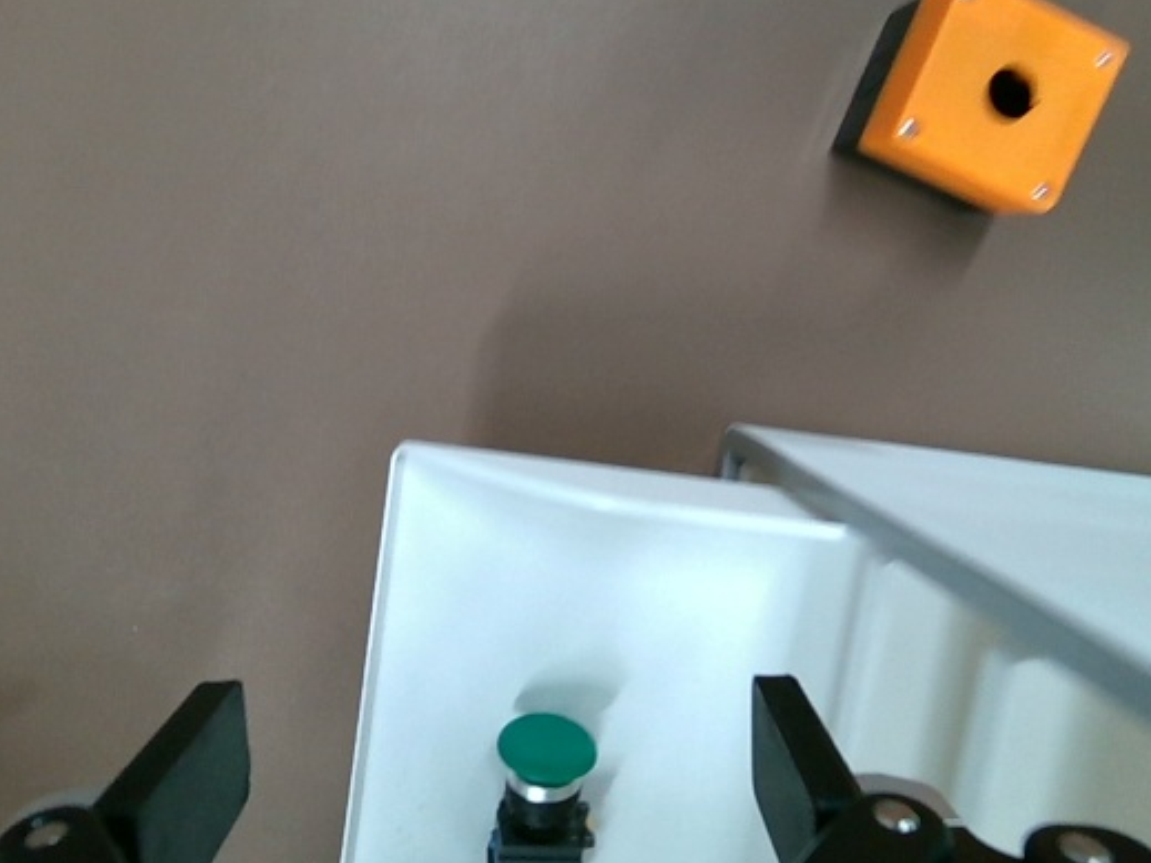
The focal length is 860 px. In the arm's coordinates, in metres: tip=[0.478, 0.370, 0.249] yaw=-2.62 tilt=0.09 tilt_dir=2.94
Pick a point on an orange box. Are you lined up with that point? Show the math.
Orange box: pixel (981, 94)
Where the gripper would land: (493, 465)
Offset right in the picture ≈ 0.198 m
Offset up in the picture ≈ 0.140 m
Picture right, in the arm's axes = (cos(yaw), sin(yaw)) = (cos(-2.62), sin(-2.62)) = (-0.867, -0.498)
Picture up, in the arm's axes = (-sin(yaw), cos(yaw)) = (0.498, -0.867)
Move = offset right × picture right + offset up × picture up = 0.198 × (-0.867, -0.498) + 0.140 × (0.498, -0.867) = (-0.102, -0.220) m
Target = tip + move = (0.478, 0.370) + (-0.102, -0.220) = (0.376, 0.150) m
Length of the move = √((-0.102)² + (-0.220)²) = 0.242 m
Lined up (within 0.02 m)? 0.242 ≥ 0.02, so no
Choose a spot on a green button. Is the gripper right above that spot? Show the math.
Green button: pixel (546, 748)
Where the gripper would land: (493, 465)
Offset right in the picture ≈ 0.018 m
Offset up in the picture ≈ -0.107 m
Picture right, in the arm's axes = (cos(yaw), sin(yaw)) = (cos(-2.62), sin(-2.62)) = (-0.867, -0.498)
Picture up, in the arm's axes = (-sin(yaw), cos(yaw)) = (0.498, -0.867)
Move = offset right × picture right + offset up × picture up = 0.018 × (-0.867, -0.498) + (-0.107) × (0.498, -0.867) = (-0.069, 0.084) m
Target = tip + move = (0.478, 0.370) + (-0.069, 0.084) = (0.409, 0.454) m
Length of the move = √((-0.069)² + 0.084²) = 0.109 m
Lined up (within 0.02 m)? 0.109 ≥ 0.02, so no
